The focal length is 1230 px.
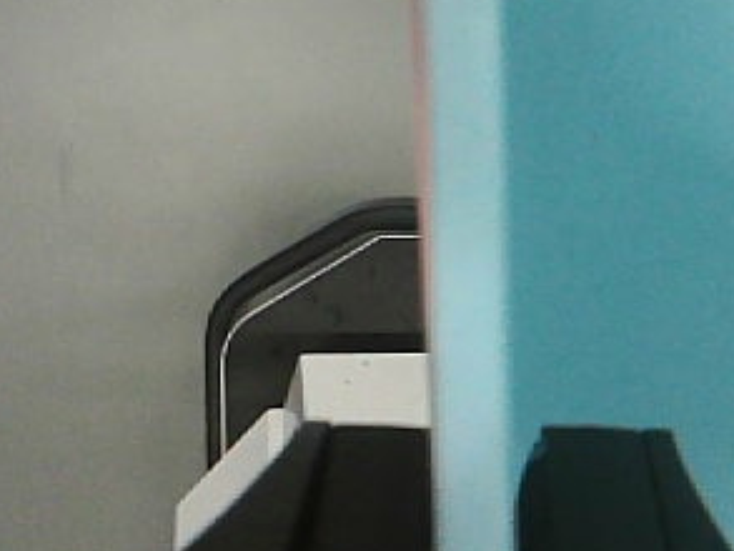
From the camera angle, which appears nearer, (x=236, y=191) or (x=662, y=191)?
(x=662, y=191)

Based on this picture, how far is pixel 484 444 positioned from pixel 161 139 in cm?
94.6

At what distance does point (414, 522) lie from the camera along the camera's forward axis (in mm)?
100

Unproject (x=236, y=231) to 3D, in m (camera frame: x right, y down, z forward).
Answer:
(-0.109, -0.037, 1.049)

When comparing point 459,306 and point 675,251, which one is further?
point 675,251

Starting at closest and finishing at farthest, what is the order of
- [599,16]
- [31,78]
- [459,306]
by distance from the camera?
[459,306] → [599,16] → [31,78]

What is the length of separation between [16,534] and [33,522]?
1.8cm

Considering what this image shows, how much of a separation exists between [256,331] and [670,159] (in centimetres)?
80.1

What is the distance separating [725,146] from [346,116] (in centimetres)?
88.4

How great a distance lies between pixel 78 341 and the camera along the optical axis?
1017 mm

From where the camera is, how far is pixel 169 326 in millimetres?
1065

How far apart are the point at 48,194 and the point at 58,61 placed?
0.347 ft

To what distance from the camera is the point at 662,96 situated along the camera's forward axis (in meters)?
0.178

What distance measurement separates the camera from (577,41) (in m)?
0.179

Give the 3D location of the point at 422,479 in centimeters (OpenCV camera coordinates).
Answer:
(0.5, 1.7, 10.4)

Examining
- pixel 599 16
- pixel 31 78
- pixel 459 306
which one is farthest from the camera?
pixel 31 78

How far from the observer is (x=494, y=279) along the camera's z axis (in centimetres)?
9.2

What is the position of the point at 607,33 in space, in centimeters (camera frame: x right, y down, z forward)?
(3.5, -3.5, 17.8)

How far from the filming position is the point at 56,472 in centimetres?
106.1

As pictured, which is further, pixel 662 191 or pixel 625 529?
pixel 662 191

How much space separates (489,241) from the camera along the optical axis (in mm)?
92

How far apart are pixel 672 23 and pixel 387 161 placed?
987mm

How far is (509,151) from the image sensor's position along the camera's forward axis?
18.5 centimetres
